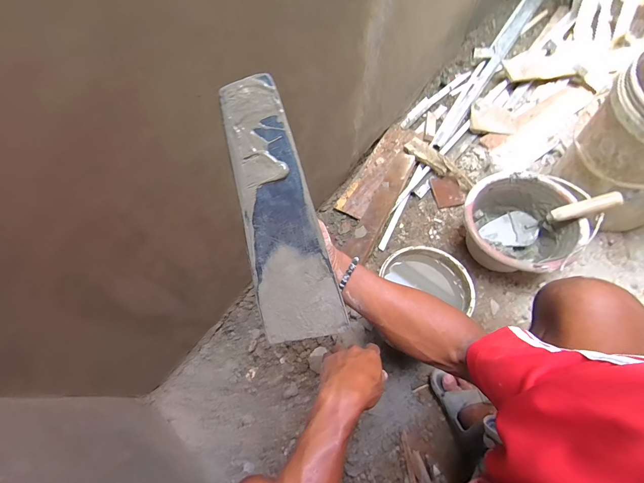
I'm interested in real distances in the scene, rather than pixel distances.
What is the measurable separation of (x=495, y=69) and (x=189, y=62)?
1.101 m

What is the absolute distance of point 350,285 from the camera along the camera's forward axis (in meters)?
0.430

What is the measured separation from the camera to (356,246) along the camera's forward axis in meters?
0.791

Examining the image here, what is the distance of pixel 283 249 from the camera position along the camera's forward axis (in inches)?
14.07

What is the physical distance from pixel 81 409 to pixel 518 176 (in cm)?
94.1

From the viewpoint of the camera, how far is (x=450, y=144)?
950 mm

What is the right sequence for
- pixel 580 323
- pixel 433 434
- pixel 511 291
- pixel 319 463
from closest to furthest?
pixel 319 463 → pixel 580 323 → pixel 433 434 → pixel 511 291

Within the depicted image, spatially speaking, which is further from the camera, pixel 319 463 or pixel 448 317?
pixel 448 317

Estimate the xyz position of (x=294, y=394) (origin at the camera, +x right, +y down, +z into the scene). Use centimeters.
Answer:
(-5.8, 32.7, 66.8)

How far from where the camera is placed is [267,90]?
32.3 cm

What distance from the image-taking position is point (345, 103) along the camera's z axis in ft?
2.265

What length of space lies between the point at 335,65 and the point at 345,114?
0.136 metres

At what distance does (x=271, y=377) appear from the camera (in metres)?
0.700

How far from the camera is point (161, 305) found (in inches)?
21.02

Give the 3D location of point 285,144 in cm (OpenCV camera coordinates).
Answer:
(-3.9, -10.4, 33.2)

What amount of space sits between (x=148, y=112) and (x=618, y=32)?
5.378 feet

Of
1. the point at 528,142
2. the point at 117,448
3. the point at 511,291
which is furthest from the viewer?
the point at 528,142

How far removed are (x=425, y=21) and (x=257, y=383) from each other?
979 millimetres

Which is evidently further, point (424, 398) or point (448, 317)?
point (424, 398)

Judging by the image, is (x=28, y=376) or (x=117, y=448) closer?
(x=28, y=376)

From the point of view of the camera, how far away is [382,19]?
62.8cm

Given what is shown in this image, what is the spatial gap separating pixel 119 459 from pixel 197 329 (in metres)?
0.263

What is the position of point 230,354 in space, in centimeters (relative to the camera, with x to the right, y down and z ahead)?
(-21.5, 26.6, 73.1)
